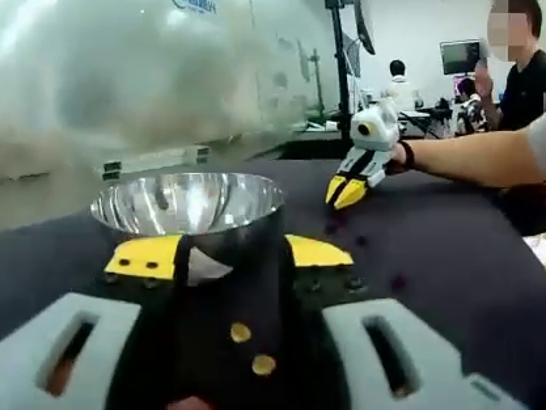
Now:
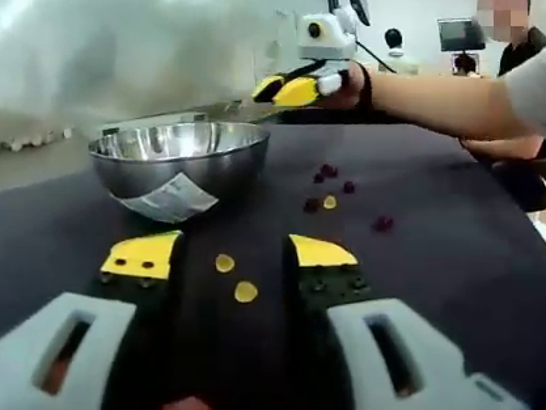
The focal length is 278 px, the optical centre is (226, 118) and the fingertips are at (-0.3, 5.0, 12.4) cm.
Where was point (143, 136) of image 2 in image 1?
[148, 189]
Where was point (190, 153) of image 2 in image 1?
[199, 212]
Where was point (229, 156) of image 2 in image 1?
[245, 228]
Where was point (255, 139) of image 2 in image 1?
[272, 204]
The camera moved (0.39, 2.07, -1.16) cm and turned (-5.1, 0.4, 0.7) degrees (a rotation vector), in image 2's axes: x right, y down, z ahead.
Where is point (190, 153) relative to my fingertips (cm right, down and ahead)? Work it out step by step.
Same point in image 1: (199, 212)
Lens distortion: too large to triangulate
Depth by eye ≈ 35.7 cm
Right of the camera = (x − centre x) × depth / focal length = (190 − 226) × 35.7 / 278 = -4.6 cm
Down from the camera = (y − centre y) × depth / focal length = (153 − 118) × 35.7 / 278 = 4.5 cm
From the fingertips = (right, down, depth) − fingertips = (-4.6, 4.5, 35.7) − (-0.3, 5.0, 12.4) = (-4.3, -0.5, 23.3) cm
If I closed now, would that point be between the fingertips? no
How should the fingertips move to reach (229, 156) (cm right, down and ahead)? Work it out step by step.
Same point in image 1: (245, 228)
Lens distortion: too large to triangulate
Depth by eye ≈ 22.8 cm
Right of the camera = (x − centre x) × depth / focal length = (229 − 226) × 22.8 / 278 = 0.2 cm
Down from the camera = (y − centre y) × depth / focal length = (156 − 118) × 22.8 / 278 = 3.1 cm
From the fingertips = (right, down, depth) − fingertips = (0.2, 3.1, 22.8) − (-0.3, 5.0, 12.4) = (0.5, -1.9, 10.4) cm
If I closed now, would that point be between the fingertips? no
